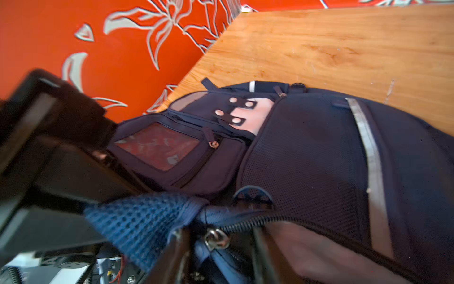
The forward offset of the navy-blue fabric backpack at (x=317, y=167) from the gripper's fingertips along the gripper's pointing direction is 65 mm.
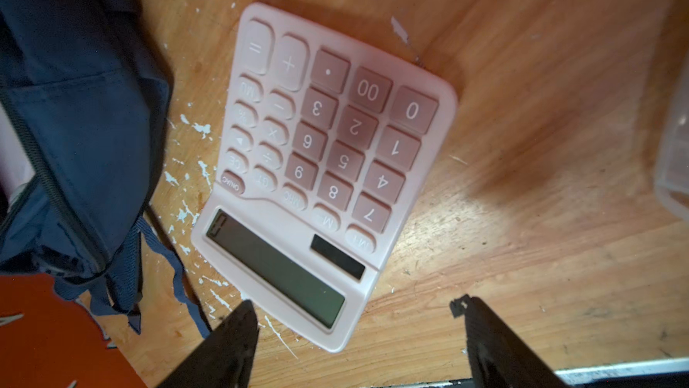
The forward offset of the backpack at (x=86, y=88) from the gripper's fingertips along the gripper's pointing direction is 103 mm.
